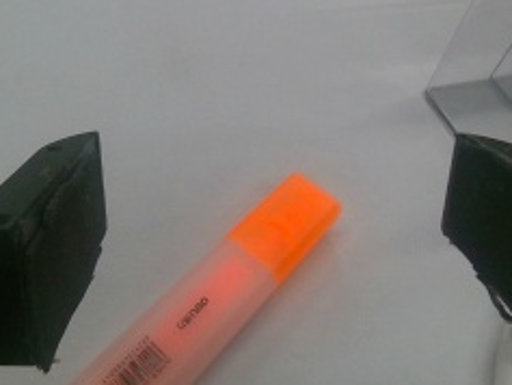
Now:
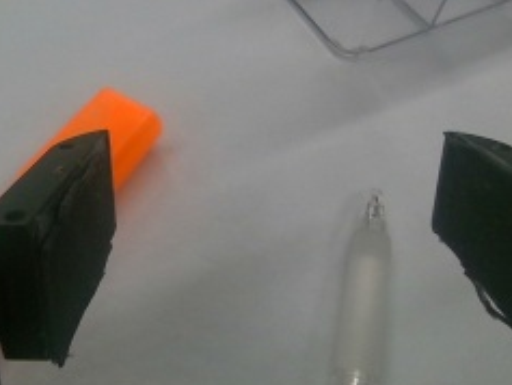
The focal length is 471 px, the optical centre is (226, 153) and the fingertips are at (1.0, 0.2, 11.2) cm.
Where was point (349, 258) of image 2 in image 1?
[495, 363]
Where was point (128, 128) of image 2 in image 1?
[314, 213]
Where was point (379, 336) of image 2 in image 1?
out of view
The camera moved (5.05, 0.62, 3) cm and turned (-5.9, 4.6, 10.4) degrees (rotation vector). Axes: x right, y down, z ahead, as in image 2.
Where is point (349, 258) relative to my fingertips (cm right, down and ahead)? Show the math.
Match in image 1: (495, 363)
Lens distortion: small
Corrected for the turn = (495, 363) rotated by (5.9, -4.6, -10.4) degrees = (466, 256)
Disparity in x = 466 - 349 = 117 px
Pixels from centre = 466 - 226 = 240 px
Depth = (focal length · move right - pixels from centre · move ahead) / disparity = (471 · 5.05 - 240 · 3) / 117 = (2378.55 - 720) / 117 = 1658.55 / 117 = 14.2 cm
Right of the camera = (x - centre x) · depth / focal length = (349 - 226) · 14.2 / 471 = 3.7 cm
Down from the camera = (y - centre y) · depth / focal length = (258 - 153) · 14.2 / 471 = 3.2 cm
Offset = (right, down, depth) - fingertips = (3.7, 3.2, 14.2) - (1.0, 0.2, 11.2) = (2.7, 3.0, 3.0) cm
Is that point where the fingertips would close? no
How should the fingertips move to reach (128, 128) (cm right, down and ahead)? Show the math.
Match in image 1: (314, 213)
Lens distortion: small
Corrected for the turn = (314, 213) rotated by (5.9, -4.6, -10.4) degrees = (280, 151)
Disparity in x = 280 - 128 = 152 px
Pixels from centre = 280 - 226 = 54 px
Depth = (focal length · move right - pixels from centre · move ahead) / disparity = (471 · 5.05 - 54 · 3) / 152 = (2378.55 - 162) / 152 = 2216.55 / 152 = 14.6 cm
Right of the camera = (x - centre x) · depth / focal length = (128 - 226) · 14.6 / 471 = -3.0 cm
Down from the camera = (y - centre y) · depth / focal length = (128 - 153) · 14.6 / 471 = -0.8 cm
Offset = (right, down, depth) - fingertips = (-3.0, -0.8, 14.6) - (1.0, 0.2, 11.2) = (-4.0, -1.0, 3.4) cm
Is that point where the fingertips would close? no
